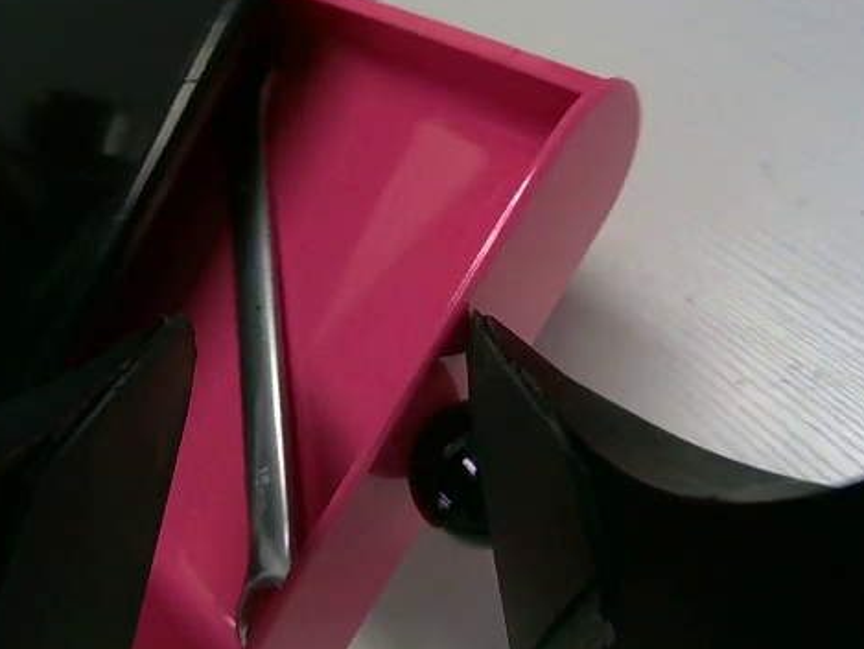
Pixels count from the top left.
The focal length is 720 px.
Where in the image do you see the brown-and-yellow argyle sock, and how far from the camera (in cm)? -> Not in this picture
Point to the knob, then give the depth in cm. -> <448, 471>, 15 cm
